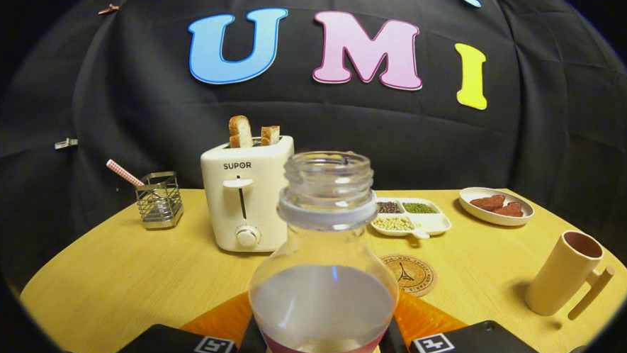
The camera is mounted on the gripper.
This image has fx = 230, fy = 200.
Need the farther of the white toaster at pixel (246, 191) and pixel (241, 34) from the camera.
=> pixel (241, 34)
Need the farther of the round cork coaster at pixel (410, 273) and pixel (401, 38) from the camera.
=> pixel (401, 38)
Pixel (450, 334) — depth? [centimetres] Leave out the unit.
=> 5.8
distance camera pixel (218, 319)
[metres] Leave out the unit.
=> 0.084
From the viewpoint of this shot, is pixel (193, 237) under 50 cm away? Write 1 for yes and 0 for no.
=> 1
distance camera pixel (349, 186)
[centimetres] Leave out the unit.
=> 7.1
